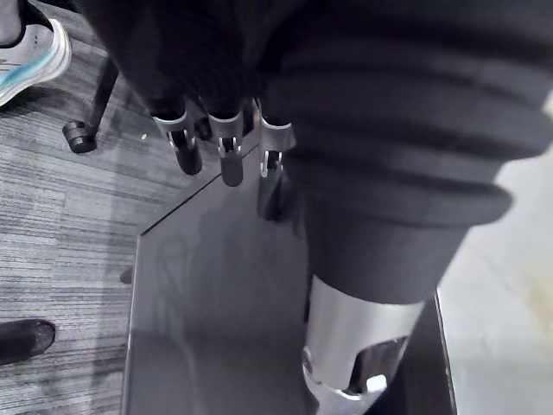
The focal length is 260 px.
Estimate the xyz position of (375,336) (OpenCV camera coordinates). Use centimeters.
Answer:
(2.4, 3.2, 6.9)

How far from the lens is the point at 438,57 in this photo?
42 millimetres

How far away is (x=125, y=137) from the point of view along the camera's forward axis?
2.149 feet

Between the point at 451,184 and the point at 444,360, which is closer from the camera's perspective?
the point at 451,184

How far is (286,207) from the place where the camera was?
0.157m

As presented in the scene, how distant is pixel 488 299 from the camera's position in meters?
0.108

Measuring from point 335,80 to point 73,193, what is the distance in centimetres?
69.5

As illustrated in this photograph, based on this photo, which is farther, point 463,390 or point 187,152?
point 187,152

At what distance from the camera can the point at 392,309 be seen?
0.063 meters

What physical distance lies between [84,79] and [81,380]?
667 mm

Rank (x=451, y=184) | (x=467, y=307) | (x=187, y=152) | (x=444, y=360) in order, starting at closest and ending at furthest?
(x=451, y=184) → (x=444, y=360) → (x=467, y=307) → (x=187, y=152)

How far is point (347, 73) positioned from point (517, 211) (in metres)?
0.134

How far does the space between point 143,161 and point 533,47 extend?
2.482 ft

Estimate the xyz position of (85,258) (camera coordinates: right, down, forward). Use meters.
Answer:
(-0.423, 0.089, 0.555)

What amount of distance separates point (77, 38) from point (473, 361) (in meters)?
0.916

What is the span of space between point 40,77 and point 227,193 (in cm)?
55.7

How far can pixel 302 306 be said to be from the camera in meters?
0.133

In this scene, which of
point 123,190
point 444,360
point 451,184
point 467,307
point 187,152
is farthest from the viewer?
point 123,190

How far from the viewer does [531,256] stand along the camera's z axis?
0.117m

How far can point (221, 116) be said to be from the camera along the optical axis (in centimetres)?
11.3

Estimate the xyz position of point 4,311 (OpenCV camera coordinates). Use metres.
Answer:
(-0.506, 0.173, 0.465)

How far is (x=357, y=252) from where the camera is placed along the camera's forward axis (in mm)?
61

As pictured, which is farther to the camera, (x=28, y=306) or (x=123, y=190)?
(x=123, y=190)
